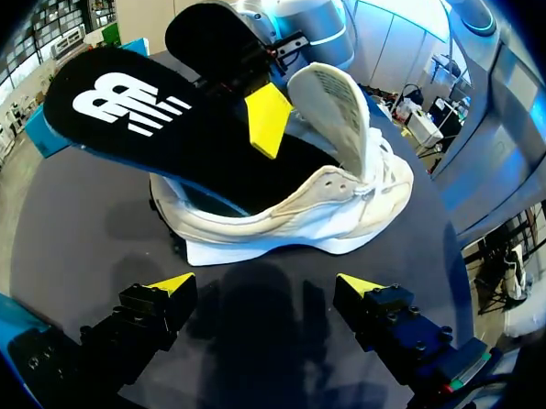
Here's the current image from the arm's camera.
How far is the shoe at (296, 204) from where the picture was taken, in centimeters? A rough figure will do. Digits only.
12
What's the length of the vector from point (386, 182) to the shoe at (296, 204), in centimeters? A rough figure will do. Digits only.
11
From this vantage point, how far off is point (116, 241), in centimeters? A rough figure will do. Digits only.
18
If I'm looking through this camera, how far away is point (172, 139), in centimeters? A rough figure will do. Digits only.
7
